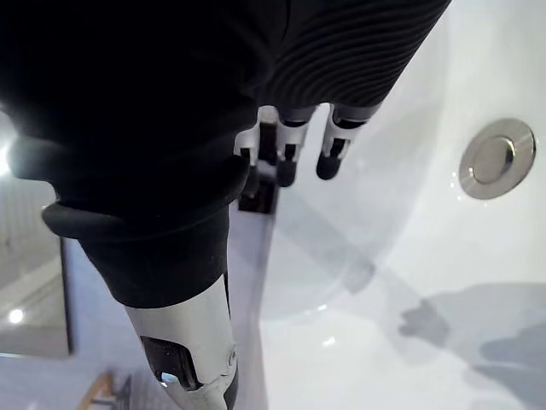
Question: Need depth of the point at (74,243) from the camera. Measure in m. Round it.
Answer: 0.38m

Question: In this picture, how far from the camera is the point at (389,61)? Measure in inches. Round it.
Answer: 3in

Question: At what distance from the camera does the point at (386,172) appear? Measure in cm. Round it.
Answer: 25cm

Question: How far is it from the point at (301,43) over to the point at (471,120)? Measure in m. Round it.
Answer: 0.20m

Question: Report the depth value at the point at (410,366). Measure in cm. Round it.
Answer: 18cm

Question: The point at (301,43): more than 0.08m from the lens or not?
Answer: no

